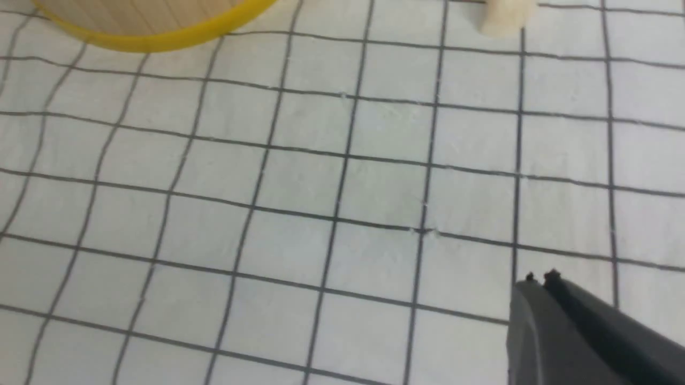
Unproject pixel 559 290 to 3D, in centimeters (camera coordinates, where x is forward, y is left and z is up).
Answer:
(10.2, -4.3, -1.9)

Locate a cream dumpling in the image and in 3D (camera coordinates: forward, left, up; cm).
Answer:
[505, 16], at (30.8, -9.6, 11.7)

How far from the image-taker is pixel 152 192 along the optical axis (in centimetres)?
28.6

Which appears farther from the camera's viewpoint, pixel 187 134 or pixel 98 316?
pixel 187 134

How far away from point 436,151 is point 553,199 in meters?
0.07

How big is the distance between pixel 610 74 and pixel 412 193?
137 mm

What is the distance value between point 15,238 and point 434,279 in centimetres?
24.2

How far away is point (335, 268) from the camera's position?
25.8 centimetres

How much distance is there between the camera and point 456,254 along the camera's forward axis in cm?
25.4

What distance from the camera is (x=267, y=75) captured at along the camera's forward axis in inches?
12.14

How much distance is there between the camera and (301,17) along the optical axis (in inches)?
12.71

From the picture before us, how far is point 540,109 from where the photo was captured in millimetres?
281

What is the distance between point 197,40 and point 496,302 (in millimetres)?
247

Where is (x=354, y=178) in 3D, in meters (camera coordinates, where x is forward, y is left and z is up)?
(0.277, -0.001, 0.013)

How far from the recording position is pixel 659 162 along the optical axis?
0.26 metres

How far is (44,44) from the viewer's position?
0.34 m

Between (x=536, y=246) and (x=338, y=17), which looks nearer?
(x=536, y=246)
